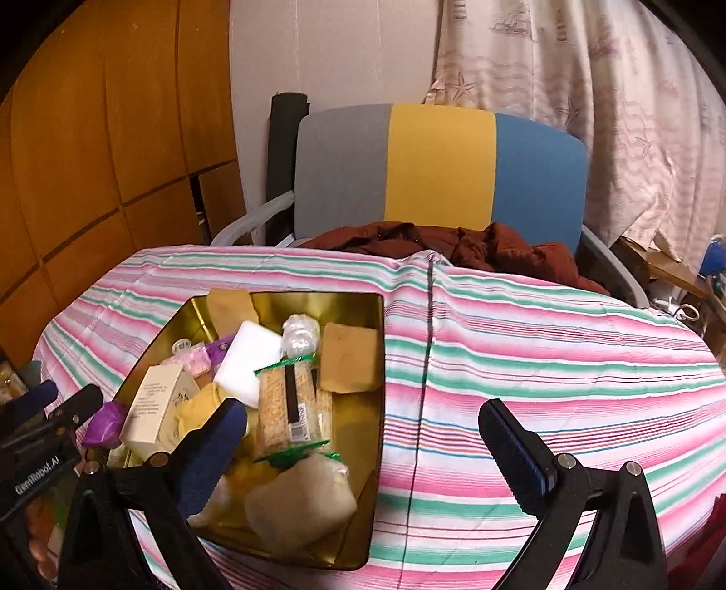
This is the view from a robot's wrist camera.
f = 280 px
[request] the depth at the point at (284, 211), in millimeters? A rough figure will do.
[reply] It's 1138 millimeters away.
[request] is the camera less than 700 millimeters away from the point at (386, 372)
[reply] yes
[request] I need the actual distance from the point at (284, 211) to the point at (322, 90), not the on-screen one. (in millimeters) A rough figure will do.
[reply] Around 621 millimeters, point to point.
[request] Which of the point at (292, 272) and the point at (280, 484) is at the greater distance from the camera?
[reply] It's the point at (292, 272).
